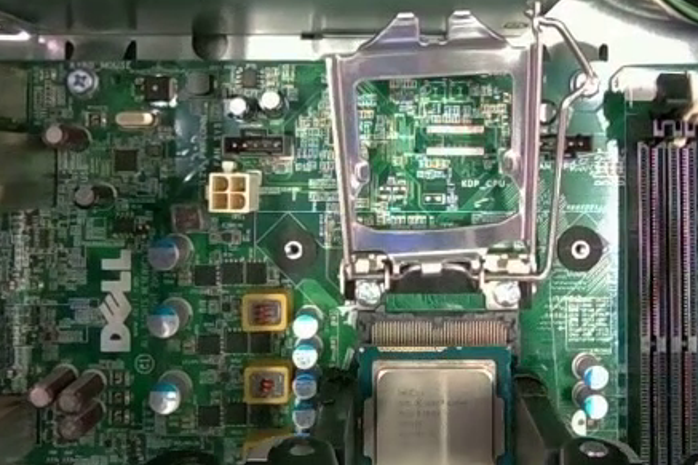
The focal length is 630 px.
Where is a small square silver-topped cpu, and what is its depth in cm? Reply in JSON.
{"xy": [436, 430], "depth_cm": 15.0}
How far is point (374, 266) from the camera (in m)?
0.161
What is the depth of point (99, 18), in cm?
15.7
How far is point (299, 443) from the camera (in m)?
0.111
